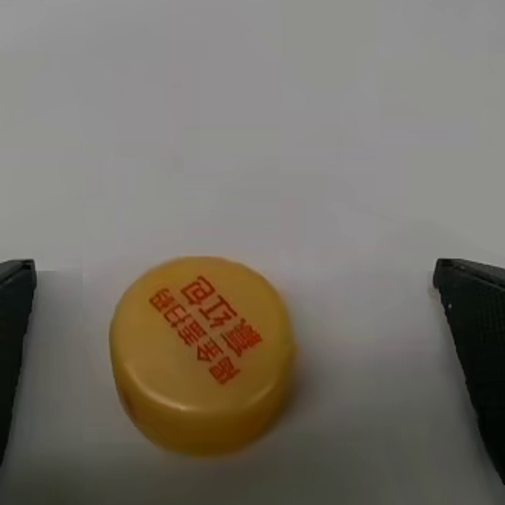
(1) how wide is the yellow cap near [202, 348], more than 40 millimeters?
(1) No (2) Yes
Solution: (1)
